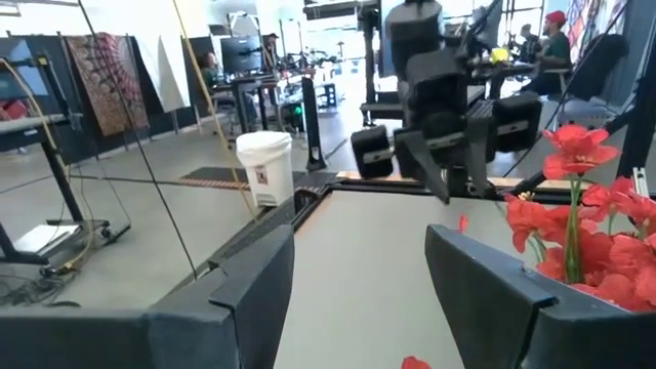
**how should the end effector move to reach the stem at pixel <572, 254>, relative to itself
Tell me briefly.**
Shift 5.2 inches right, 1.9 inches down and 2.9 inches forward.

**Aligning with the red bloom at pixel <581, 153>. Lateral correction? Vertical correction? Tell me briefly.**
Correction is 5.2 inches right and 0.4 inches up.

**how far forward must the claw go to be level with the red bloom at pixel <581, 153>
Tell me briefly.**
3.3 inches or so.

